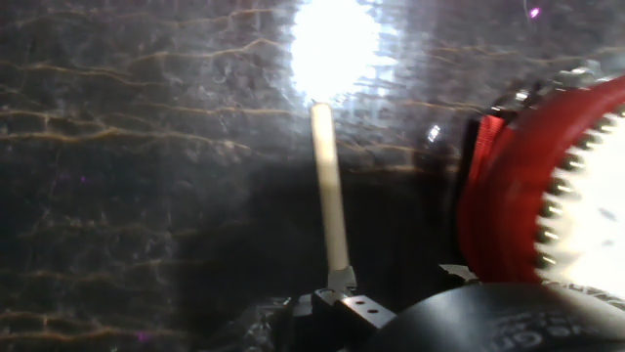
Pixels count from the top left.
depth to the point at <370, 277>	13.0 inches.
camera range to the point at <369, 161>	12.6 inches.
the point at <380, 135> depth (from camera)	12.5 inches.
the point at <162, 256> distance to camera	12.8 inches.
